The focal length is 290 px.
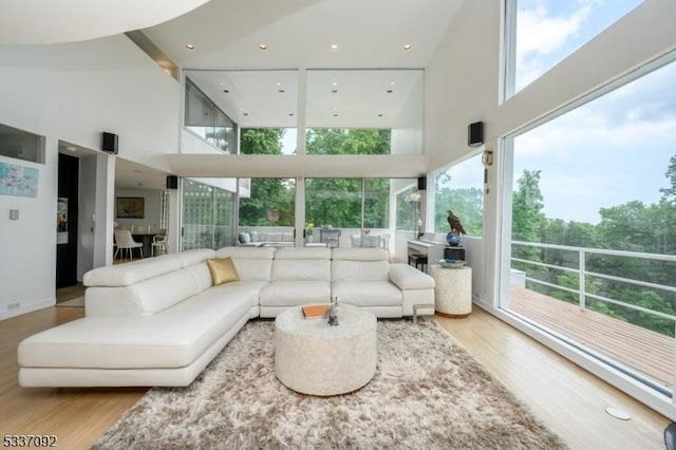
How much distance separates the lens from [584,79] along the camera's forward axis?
247 cm

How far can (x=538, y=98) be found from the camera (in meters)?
3.03

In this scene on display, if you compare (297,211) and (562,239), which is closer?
(562,239)

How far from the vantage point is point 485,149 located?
409 centimetres

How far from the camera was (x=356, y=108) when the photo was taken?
25.1ft

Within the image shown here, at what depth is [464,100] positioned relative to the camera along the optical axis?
15.8ft

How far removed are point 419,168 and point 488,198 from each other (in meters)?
2.73

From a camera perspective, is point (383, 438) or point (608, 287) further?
point (608, 287)

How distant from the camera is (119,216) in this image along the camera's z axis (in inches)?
396

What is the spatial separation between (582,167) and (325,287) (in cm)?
300

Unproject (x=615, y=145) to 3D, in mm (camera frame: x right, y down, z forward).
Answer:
(2491, -717, 2598)

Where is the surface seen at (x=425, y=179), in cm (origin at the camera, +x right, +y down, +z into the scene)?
(205, -108, 680)

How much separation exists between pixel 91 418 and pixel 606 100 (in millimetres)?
4565

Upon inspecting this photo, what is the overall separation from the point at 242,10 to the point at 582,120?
206 inches

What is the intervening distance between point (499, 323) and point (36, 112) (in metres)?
6.37

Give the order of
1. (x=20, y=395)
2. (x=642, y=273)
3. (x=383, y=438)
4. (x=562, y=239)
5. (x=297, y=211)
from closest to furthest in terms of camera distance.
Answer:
(x=383, y=438), (x=20, y=395), (x=642, y=273), (x=562, y=239), (x=297, y=211)

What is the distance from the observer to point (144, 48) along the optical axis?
5.82 metres

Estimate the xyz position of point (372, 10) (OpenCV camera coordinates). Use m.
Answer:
(0.58, -3.65, 4.91)

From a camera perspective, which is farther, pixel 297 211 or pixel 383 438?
pixel 297 211

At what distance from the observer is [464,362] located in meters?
2.45

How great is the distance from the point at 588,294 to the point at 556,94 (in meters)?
2.07

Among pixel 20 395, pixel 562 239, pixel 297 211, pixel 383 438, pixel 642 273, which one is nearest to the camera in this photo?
pixel 383 438

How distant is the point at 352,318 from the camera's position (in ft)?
7.73
